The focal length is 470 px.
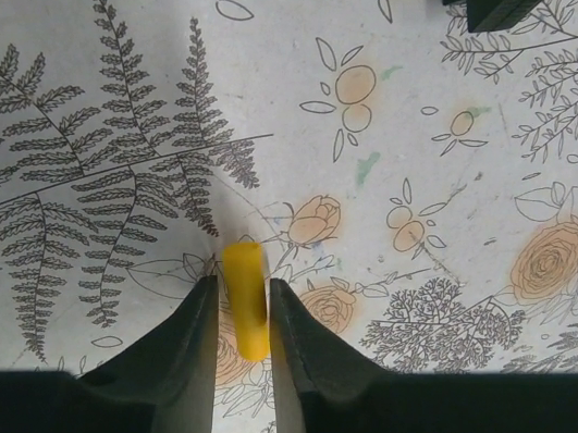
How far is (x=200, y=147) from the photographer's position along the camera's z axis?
0.13m

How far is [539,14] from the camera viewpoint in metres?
0.15

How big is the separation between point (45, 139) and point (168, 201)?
0.118 ft

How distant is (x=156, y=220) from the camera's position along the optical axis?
0.13 meters

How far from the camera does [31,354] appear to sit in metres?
0.14

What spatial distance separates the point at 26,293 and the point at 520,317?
0.661 ft

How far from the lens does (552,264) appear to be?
20.8 centimetres

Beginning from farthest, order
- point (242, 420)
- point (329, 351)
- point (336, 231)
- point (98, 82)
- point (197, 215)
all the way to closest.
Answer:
point (242, 420), point (336, 231), point (197, 215), point (98, 82), point (329, 351)

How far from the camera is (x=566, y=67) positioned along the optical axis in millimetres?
163

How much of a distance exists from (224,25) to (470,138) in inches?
3.59

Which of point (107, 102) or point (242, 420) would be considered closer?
point (107, 102)

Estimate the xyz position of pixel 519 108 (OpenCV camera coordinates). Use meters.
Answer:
(0.077, -0.036, 0.163)

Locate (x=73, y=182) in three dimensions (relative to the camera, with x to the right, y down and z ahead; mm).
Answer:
(-57, -9, 120)

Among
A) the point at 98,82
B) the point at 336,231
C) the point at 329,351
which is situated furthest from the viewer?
the point at 336,231

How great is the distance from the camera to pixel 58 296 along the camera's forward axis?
132 mm

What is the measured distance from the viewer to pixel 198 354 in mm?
108

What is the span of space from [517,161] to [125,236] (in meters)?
0.14

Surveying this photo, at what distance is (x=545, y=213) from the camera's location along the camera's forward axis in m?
0.19

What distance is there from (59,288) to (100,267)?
1.4 centimetres

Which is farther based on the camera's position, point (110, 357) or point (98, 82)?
point (110, 357)

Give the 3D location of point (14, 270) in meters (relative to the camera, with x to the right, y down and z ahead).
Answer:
(-0.077, 0.015, 0.124)

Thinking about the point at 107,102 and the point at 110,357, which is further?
the point at 110,357
